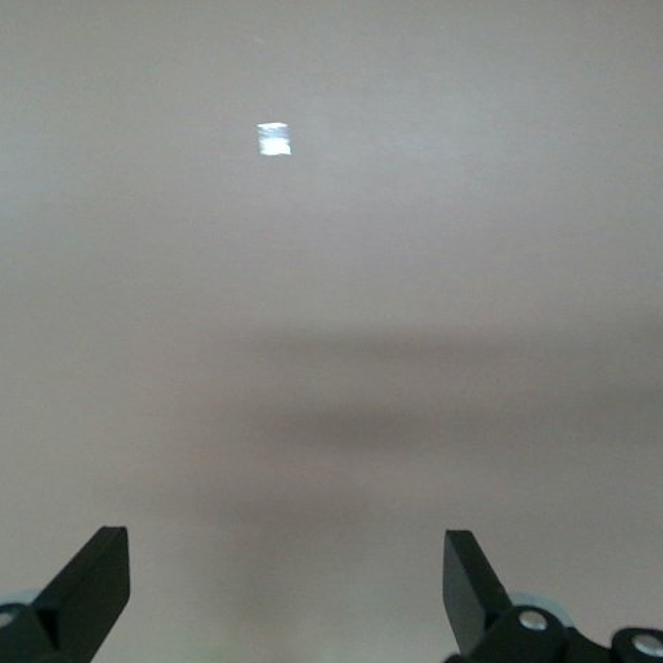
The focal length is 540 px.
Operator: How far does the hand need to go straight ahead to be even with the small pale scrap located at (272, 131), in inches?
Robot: 15.0 in.
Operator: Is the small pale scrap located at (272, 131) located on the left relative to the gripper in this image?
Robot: Yes.
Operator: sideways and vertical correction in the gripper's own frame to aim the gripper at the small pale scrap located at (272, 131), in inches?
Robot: 1.5 in left; 9.1 in up.
